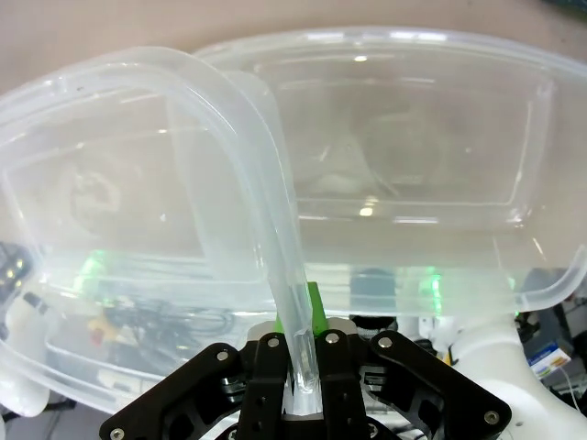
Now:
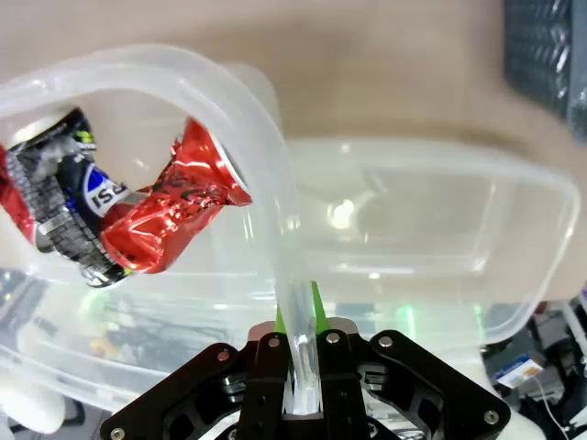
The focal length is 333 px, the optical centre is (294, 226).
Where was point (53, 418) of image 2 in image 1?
[36, 403]
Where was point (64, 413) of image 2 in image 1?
[48, 398]
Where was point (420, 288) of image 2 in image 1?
[450, 245]
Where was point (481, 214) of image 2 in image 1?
[520, 146]
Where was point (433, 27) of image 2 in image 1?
out of view
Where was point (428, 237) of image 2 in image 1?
[458, 176]
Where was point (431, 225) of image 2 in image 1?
[461, 159]
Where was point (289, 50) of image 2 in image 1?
out of view
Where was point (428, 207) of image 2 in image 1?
[456, 135]
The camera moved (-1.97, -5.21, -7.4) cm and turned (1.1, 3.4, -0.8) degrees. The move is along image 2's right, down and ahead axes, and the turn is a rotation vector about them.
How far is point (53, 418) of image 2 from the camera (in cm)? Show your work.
Same point in image 1: (36, 403)
Lens distortion: too large to triangulate
Depth: about 43.3 cm
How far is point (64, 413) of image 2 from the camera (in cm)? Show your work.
Same point in image 1: (48, 398)
Lens distortion: too large to triangulate
Depth: about 46.2 cm
